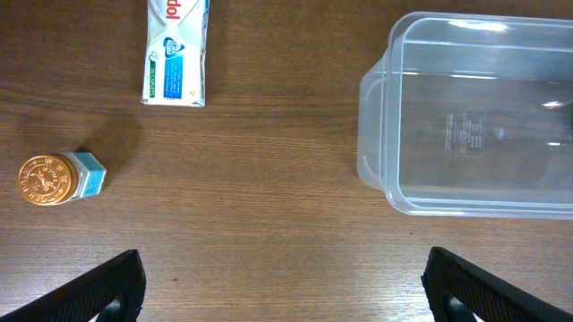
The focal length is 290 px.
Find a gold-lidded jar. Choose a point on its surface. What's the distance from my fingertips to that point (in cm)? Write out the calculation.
Where the fingertips would meet: at (285, 264), depth ≈ 9.5 cm
Gold-lidded jar: at (48, 177), depth ≈ 21.4 cm
Ahead = object depth - fingertip depth = 21.4 - 9.5 = 11.9 cm
Right of the fingertips ≈ -17.7 cm
Down from the fingertips ≈ -2.2 cm
Distance = √(ahead² + right² + down²) = √(11.9² + (-17.7)² + (-2.2)²) = 21.4 cm
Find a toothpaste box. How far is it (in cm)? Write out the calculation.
Pixel: (174, 79)
Edge pixels: (147, 51), (204, 53)
Size in pixels = √((204 - 147)² + (53 - 51)²) = 57 px
Physical size ≈ 4.6 cm
Depth = focal length · physical size / size in pixels = 290 · 4.6 / 57 = 23.4 cm
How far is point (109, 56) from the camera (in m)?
0.269
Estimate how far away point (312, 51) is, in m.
0.284
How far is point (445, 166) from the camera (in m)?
0.294
